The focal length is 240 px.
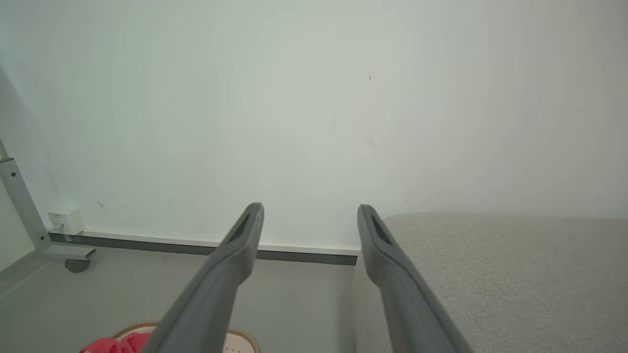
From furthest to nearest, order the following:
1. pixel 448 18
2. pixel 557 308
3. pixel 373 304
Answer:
1. pixel 448 18
2. pixel 373 304
3. pixel 557 308

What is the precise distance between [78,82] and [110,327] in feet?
2.26

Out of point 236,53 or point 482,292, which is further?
point 236,53

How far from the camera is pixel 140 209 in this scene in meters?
0.81

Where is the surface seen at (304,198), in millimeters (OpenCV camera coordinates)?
(-27, 12, 744)

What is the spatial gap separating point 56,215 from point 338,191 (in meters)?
0.98

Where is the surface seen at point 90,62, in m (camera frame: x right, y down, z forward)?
(-0.617, -0.368, 0.625)

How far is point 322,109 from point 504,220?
0.47m

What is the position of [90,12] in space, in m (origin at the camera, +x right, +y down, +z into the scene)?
(-0.580, -0.475, 0.575)

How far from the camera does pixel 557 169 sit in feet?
2.10

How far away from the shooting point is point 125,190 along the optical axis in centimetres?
78.1

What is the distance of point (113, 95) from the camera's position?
2.160 ft

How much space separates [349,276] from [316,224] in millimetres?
206

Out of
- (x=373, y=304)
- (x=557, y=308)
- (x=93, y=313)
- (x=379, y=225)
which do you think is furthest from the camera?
(x=93, y=313)

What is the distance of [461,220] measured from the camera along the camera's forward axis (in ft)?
1.43

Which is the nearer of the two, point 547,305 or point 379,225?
point 379,225

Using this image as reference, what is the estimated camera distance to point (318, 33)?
0.56m

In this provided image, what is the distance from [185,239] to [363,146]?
68.1cm

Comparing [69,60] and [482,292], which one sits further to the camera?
[69,60]

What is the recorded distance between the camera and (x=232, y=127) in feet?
2.20

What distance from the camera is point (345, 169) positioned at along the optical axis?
696 mm

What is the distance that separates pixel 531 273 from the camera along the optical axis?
29.4cm

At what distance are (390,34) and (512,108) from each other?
369mm
